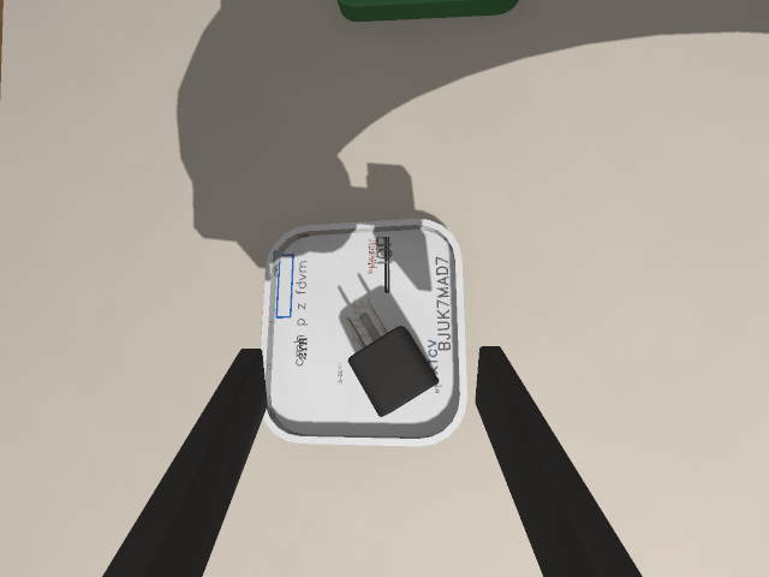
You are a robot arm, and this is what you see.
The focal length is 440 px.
**Which gripper-frame move puts the fingers right at the spot at pixel <585, 215>?**
4.5 in to the right; 1.6 in up; 3.6 in forward.

**Project the fingertip-to-tray at <322, 343> vector onto the approach axis: how long is it?**
3.1 in.

**How far is the plug in front of your fingers, counting only the direction they point?**
1.5 in.

